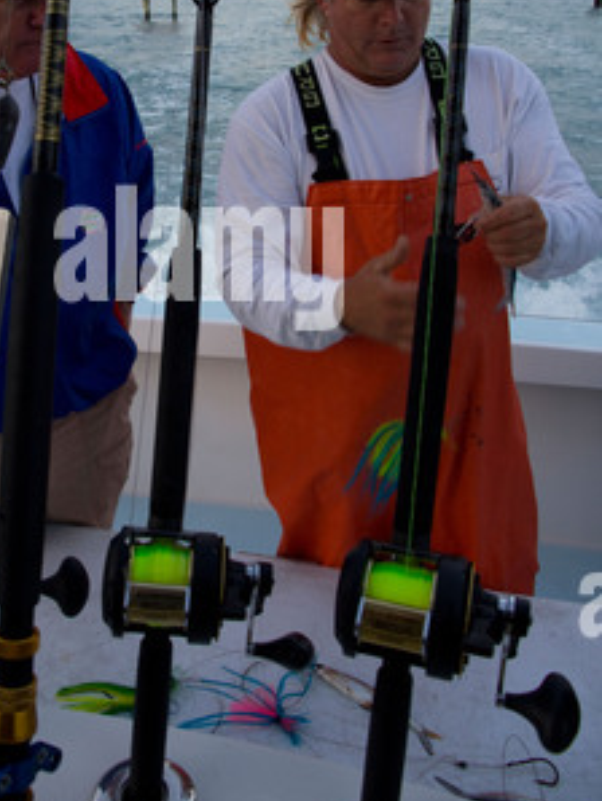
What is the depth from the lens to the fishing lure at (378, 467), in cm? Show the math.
Edges: (400, 420), (368, 495)
Real size across the line of sight ≈ 12.5 cm
Size in the image = √((400 − 368)² + (495 − 420)²) = 82 px
Focal length ≈ 970 px
Distance from the camera = focal length × real size ÷ size in the image = 970 × 12.5 ÷ 82 = 147.9 cm
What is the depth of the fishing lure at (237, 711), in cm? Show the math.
Edges: (179, 722), (301, 739)
Real size across the line of sight ≈ 13.5 cm
Size in the image = √((301 − 179)² + (739 − 722)²) = 123 px
Distance from the camera = focal length × real size ÷ size in the image = 970 × 13.5 ÷ 123 = 106.5 cm
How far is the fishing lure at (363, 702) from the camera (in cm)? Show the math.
Edges: (316, 665), (435, 749)
Real size across the line of sight ≈ 16.4 cm
Size in the image = √((435 − 316)² + (749 − 665)²) = 146 px
Distance from the camera = focal length × real size ÷ size in the image = 970 × 16.4 ÷ 146 = 109.0 cm
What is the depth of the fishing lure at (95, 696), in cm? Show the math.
Edges: (56, 692), (134, 703)
Real size across the line of sight ≈ 8.6 cm
Size in the image = √((134 − 56)² + (703 − 692)²) = 79 px
Distance from the camera = focal length × real size ÷ size in the image = 970 × 8.6 ÷ 79 = 105.6 cm
